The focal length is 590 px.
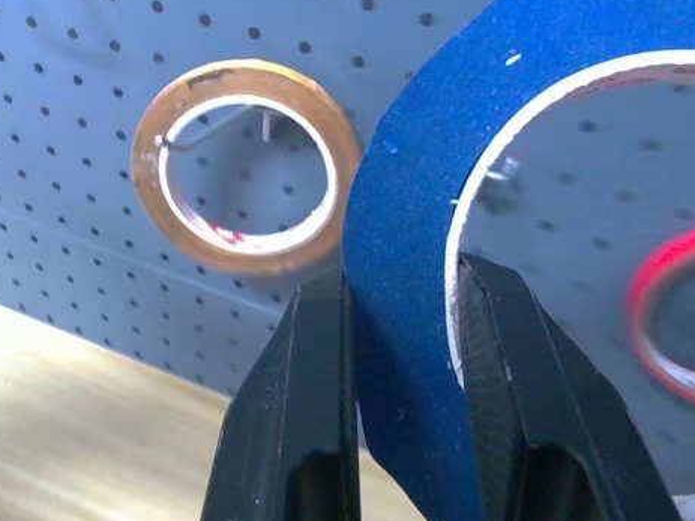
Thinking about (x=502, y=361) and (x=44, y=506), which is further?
(x=44, y=506)

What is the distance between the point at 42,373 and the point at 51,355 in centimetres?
1.6

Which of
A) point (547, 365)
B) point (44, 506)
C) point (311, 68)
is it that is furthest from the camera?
point (44, 506)

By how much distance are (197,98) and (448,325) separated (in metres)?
0.193

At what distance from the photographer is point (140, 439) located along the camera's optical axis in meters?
0.375

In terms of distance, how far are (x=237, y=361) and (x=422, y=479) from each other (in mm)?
329

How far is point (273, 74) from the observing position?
242mm

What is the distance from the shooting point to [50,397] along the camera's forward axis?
0.389m

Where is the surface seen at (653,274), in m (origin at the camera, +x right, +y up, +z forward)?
(0.132, -0.006, 0.253)

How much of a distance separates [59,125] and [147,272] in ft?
0.342

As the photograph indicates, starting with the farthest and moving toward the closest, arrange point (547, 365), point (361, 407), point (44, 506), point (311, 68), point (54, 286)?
point (54, 286) > point (44, 506) > point (311, 68) > point (361, 407) > point (547, 365)

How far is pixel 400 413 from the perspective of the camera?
92 mm

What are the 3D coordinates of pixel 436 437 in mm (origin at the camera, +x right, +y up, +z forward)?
(13, -27, 91)

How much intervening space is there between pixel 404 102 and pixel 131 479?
33.2 cm

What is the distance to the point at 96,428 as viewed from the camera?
377 mm

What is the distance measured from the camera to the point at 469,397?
85mm

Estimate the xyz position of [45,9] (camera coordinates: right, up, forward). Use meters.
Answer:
(-0.150, 0.124, 0.284)

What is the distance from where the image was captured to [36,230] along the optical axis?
390 mm

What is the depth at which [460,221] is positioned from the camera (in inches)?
3.71

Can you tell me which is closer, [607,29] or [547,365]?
[547,365]

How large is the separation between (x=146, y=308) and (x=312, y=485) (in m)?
0.361

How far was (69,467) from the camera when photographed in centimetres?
35.7

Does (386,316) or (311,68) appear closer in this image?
(386,316)
